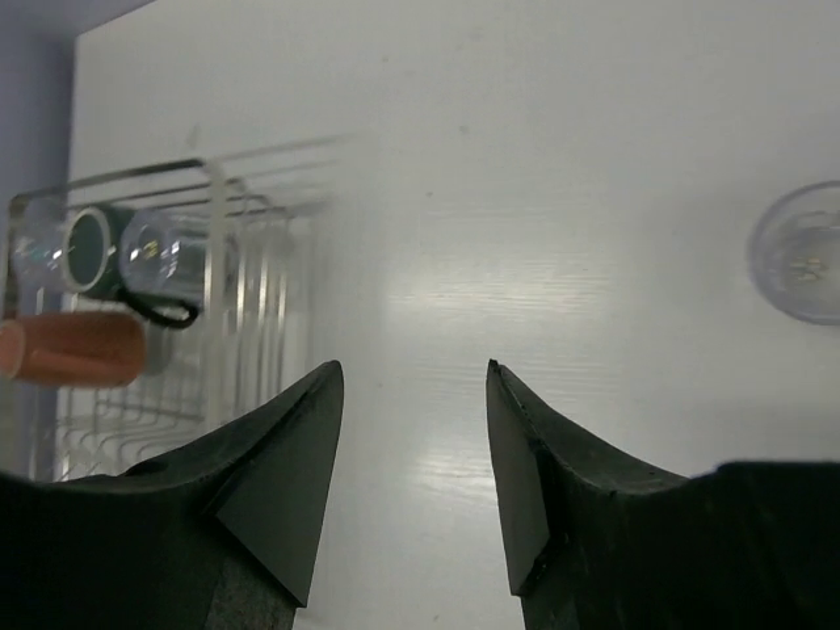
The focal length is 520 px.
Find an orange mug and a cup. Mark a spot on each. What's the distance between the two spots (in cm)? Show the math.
Orange mug: at (50, 348), depth ≈ 45.1 cm
Cup: at (62, 252), depth ≈ 45.5 cm
Offset across the image ≈ 8.6 cm
Depth offset = 45.5 - 45.1 = 0.4 cm
Straight-line distance = √(offset across the image² + depth offset²) = √(8.6² + 0.4²) = 8.6 cm
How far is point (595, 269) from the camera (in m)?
0.340
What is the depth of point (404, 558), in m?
0.399
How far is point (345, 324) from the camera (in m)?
0.436
